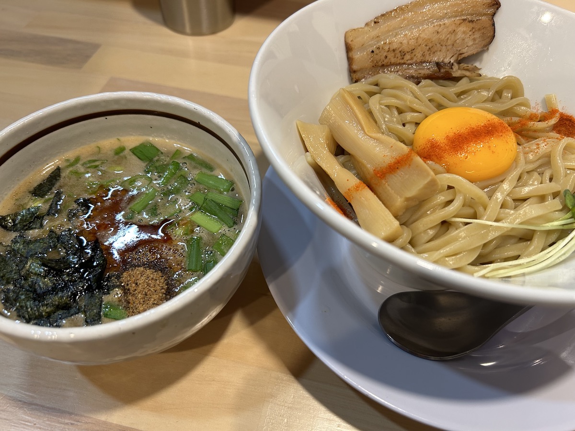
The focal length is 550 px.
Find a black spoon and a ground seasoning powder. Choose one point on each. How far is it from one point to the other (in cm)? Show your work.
Black spoon: at (443, 321), depth ≈ 25.2 cm
Ground seasoning powder: at (143, 289), depth ≈ 23.5 cm
Offset in the image plane ≈ 13.3 cm
Depth offset = 25.2 − 23.5 = 1.7 cm
Total distance = √(offset in the image plane² + depth offset²) = √(13.3² + 1.7²) = 13.4 cm
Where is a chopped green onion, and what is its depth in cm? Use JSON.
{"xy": [213, 181], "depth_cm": 27.2}
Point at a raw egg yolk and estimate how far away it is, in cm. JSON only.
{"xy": [466, 142], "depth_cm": 26.5}
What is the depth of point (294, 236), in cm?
28.4
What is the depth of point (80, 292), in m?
0.23
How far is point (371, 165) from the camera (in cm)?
25.2
